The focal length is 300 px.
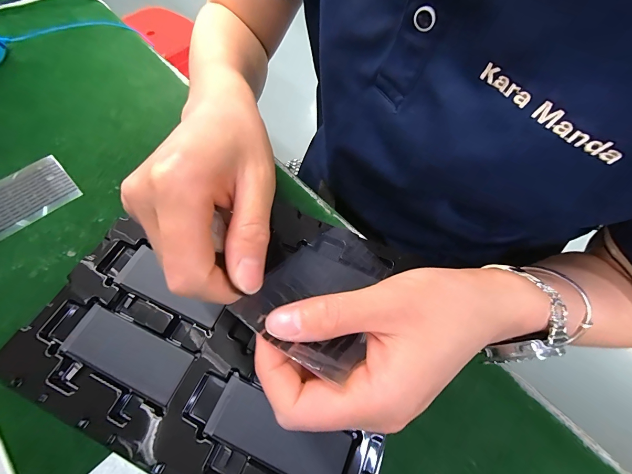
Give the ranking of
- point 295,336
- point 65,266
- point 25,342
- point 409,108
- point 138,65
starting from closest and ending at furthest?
point 295,336 < point 409,108 < point 25,342 < point 65,266 < point 138,65

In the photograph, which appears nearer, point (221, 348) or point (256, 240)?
point (256, 240)

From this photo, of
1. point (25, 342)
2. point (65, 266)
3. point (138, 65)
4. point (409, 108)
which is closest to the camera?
point (409, 108)

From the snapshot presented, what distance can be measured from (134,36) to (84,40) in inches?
2.47

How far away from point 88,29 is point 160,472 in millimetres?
535

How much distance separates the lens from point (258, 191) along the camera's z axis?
0.15 m

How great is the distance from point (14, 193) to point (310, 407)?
354mm

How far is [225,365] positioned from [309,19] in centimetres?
31.7

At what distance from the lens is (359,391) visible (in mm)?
125

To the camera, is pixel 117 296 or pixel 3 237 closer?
pixel 117 296

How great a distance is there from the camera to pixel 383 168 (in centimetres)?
23.7

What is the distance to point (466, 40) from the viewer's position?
15.1 centimetres

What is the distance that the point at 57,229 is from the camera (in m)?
0.28

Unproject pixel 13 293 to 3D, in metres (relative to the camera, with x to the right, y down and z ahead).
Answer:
(-0.249, 0.047, 0.249)

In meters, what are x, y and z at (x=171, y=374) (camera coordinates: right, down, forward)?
(-0.106, 0.101, 0.223)

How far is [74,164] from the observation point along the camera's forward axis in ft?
1.04

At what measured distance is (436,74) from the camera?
0.568ft

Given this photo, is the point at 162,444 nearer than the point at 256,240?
No

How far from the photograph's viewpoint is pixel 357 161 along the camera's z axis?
251 mm

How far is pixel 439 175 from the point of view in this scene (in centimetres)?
20.7

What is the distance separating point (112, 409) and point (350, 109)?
27.1 centimetres

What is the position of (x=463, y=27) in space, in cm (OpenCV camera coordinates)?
(7.3, -10.3, 14.8)

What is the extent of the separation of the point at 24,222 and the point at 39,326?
0.12 meters
